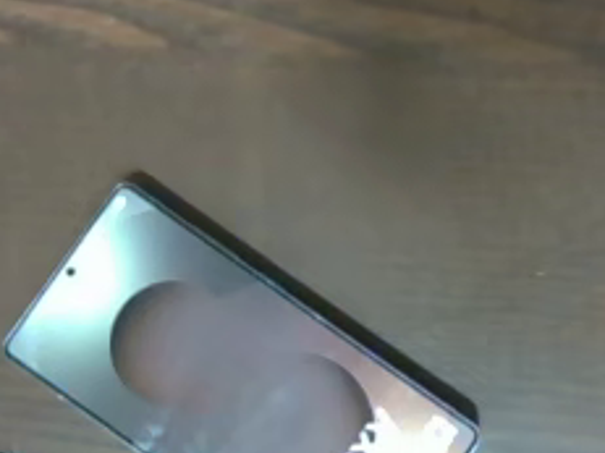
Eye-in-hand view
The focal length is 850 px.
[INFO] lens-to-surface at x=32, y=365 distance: 0.332 m.
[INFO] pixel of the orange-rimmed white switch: Not in frame.
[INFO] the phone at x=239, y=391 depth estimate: 0.319 m.
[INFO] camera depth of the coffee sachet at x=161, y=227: No coffee sachet in view.
